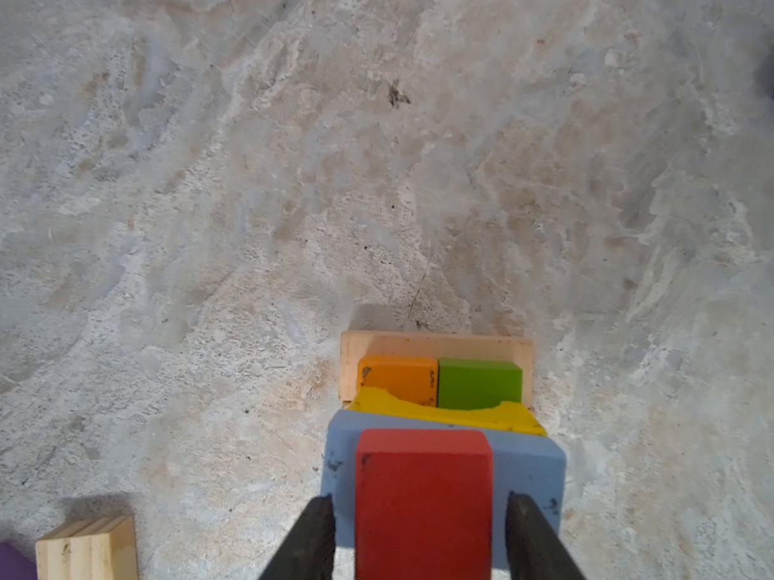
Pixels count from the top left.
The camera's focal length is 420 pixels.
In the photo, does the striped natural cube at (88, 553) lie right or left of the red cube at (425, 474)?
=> Left.
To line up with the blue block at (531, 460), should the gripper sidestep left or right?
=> Right.
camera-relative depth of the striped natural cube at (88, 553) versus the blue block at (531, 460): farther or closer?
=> Farther.
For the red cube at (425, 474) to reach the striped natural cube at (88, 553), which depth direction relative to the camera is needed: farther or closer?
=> Farther.
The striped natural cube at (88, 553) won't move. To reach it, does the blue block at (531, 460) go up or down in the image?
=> Down.
